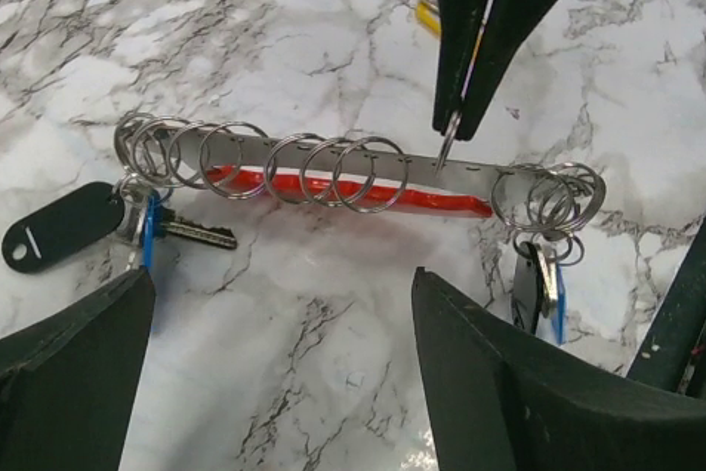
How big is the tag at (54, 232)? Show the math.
Actual span ≈ 5.0 cm
Edges: (6, 260), (119, 197)
Span in pixels = √((119 − 6)² + (260 − 197)²) = 129 px
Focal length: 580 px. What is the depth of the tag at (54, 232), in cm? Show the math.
Distance from the camera = focal length × actual span ÷ span in pixels = 580 × 5.0 ÷ 129 = 22.5 cm
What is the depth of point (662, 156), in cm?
31.0
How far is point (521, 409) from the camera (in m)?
0.078
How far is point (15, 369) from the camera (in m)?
0.084
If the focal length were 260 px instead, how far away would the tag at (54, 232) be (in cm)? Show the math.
Distance from the camera = focal length × actual span ÷ span in pixels = 260 × 5.0 ÷ 129 = 10.1 cm
